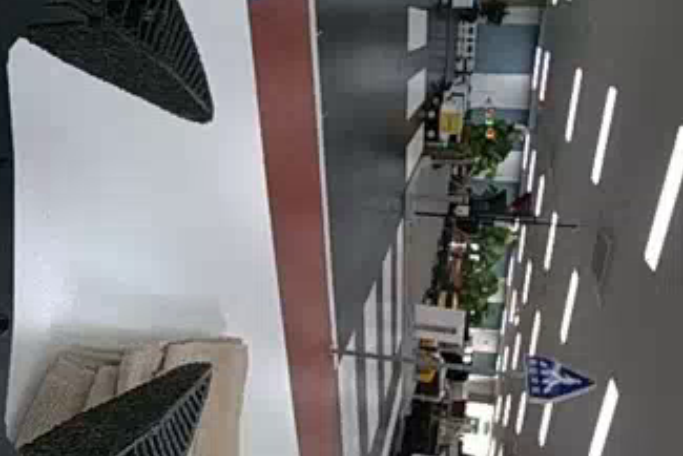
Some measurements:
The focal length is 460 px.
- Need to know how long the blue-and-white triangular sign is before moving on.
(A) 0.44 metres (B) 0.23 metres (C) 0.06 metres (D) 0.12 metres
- A
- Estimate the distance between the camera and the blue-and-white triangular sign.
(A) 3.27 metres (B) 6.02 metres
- A
